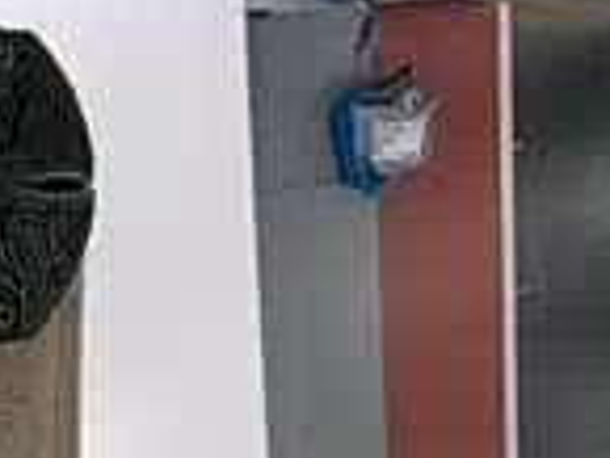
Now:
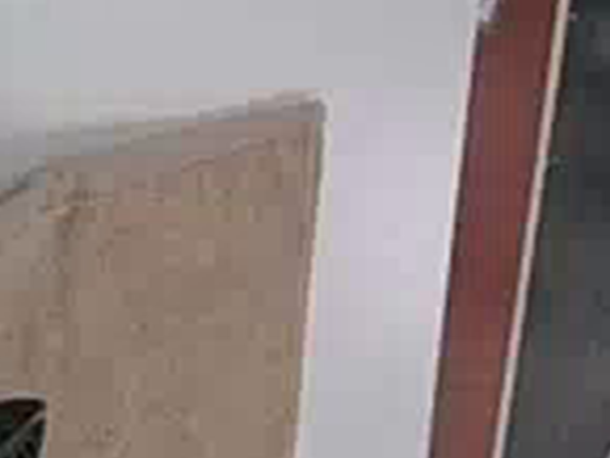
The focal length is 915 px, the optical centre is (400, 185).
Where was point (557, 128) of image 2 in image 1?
[521, 258]
